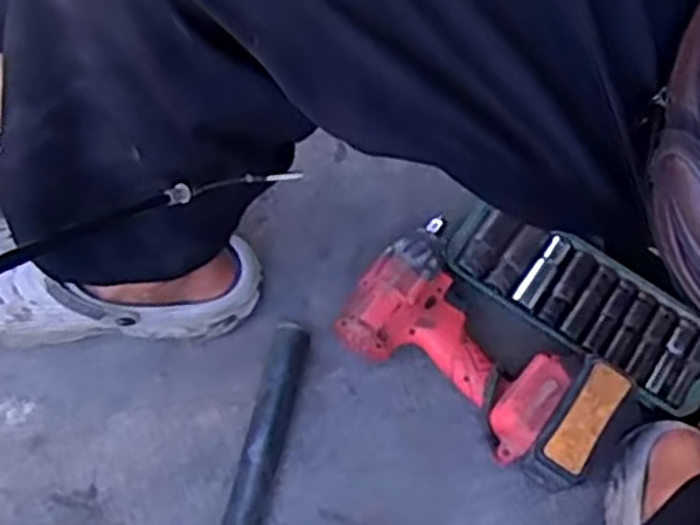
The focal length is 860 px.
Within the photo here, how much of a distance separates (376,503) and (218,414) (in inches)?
6.40

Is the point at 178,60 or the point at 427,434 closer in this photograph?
the point at 178,60

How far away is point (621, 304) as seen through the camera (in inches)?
31.41

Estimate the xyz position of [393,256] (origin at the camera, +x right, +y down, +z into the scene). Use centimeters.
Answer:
(3.9, -0.6, 77.7)

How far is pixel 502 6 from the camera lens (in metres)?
0.385

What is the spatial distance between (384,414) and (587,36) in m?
0.458

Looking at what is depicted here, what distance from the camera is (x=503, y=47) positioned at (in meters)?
0.397

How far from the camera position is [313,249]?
84.0 centimetres

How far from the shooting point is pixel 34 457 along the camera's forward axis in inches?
30.04

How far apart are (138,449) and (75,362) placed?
0.098 m

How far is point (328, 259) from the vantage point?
840 mm

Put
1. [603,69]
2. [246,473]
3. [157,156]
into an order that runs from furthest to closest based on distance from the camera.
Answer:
[246,473]
[157,156]
[603,69]

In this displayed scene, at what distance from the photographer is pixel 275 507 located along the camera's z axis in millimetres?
750

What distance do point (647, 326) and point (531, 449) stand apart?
181 millimetres

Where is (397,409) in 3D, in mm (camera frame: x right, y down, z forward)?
(43, 134, 782)

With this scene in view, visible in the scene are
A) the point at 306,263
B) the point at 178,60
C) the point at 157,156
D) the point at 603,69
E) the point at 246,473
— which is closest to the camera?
the point at 178,60

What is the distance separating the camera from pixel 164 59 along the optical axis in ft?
1.243

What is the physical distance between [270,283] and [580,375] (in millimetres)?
297

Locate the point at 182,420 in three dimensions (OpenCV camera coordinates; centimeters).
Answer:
(-15.0, 14.2, 77.8)

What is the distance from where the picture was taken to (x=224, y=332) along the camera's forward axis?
0.790 meters

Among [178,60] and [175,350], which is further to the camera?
[175,350]

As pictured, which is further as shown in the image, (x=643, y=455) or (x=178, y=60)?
(x=643, y=455)

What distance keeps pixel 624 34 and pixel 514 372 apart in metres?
0.427
